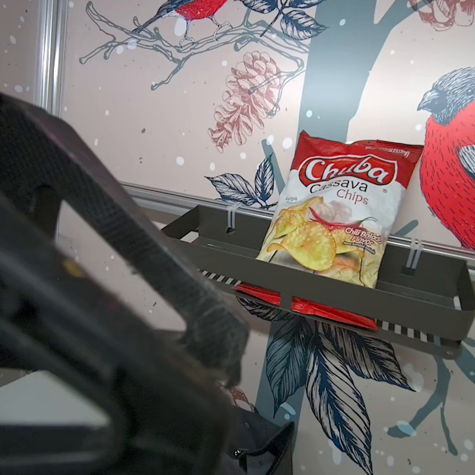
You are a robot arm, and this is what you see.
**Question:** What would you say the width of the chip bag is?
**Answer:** 160mm

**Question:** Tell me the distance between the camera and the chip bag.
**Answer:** 455mm

